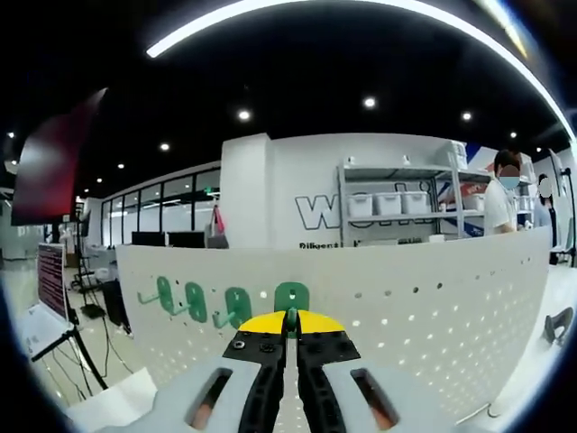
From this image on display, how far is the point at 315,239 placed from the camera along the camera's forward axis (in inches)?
101.86

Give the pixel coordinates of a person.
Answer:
[501,202]

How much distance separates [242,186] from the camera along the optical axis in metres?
2.523

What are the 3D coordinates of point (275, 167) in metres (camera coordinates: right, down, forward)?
(-0.243, -0.831, 2.744)

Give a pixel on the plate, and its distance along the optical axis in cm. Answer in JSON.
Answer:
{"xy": [433, 307], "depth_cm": 12.1}

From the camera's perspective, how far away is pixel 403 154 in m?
2.388

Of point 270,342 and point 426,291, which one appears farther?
point 426,291

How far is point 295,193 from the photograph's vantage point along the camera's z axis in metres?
2.662

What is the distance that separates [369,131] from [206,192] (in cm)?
308.0

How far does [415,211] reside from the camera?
5.855 feet

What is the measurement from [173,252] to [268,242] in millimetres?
2323

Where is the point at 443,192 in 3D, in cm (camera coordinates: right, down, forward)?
(227.2, -46.1, 217.4)

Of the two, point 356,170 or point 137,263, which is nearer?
point 137,263

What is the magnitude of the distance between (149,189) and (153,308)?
5.071m

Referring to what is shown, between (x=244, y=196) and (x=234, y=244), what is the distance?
2.166 feet

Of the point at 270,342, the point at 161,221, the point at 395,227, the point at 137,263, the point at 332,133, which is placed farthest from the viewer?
the point at 161,221

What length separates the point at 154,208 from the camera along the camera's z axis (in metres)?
3.722

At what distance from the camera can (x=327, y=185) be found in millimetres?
2580

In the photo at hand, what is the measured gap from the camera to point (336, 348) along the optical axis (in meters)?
0.068
